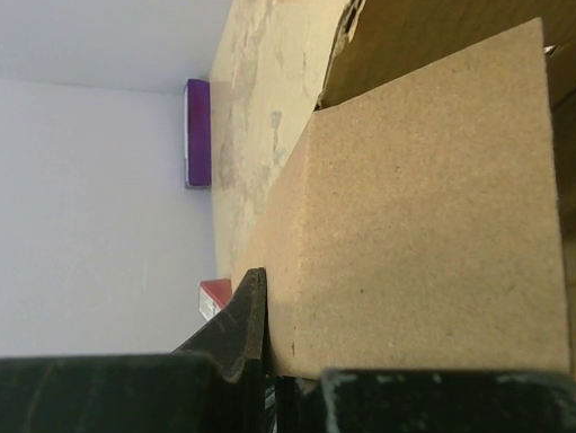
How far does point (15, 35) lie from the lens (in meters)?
0.648

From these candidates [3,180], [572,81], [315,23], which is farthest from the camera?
[3,180]

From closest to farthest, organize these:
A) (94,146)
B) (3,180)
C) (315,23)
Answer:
(315,23), (3,180), (94,146)

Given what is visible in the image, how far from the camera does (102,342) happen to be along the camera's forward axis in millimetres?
691

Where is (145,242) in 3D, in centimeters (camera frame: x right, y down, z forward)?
(-24.5, 4.6, 75.5)

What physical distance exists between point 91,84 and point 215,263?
15.33 inches

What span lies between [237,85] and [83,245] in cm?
37.0

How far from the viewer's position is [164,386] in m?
0.032

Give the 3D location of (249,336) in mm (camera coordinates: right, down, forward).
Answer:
(-8, 24, 89)

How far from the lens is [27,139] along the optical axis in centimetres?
73.2

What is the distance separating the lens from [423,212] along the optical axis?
2.80 inches

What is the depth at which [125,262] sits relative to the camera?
28.97 inches

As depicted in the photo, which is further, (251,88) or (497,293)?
(251,88)

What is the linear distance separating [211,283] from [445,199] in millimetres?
590

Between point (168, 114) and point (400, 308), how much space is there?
0.825 m

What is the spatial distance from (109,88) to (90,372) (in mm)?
865

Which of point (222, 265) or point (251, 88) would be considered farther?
point (222, 265)

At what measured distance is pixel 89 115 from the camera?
0.778m

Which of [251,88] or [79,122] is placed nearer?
[251,88]

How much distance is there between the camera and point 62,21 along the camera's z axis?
633mm

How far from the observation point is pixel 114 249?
0.734 metres

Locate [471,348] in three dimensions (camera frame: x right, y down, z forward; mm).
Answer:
(25, 18, 60)

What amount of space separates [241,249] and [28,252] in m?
0.368
